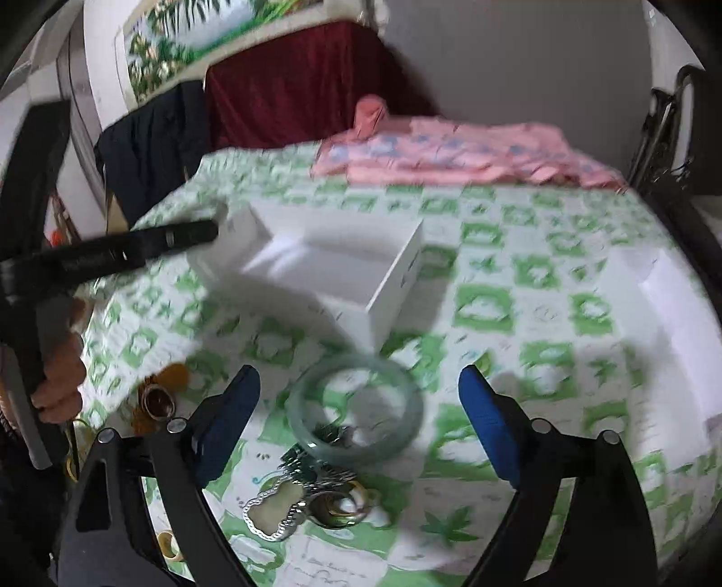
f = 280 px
- lens-to-pixel (458,422) distance: 133 millimeters
- camera depth of pixel (234,261): 261 millimeters
- more distant: pixel (389,334) or pixel (450,89): pixel (450,89)
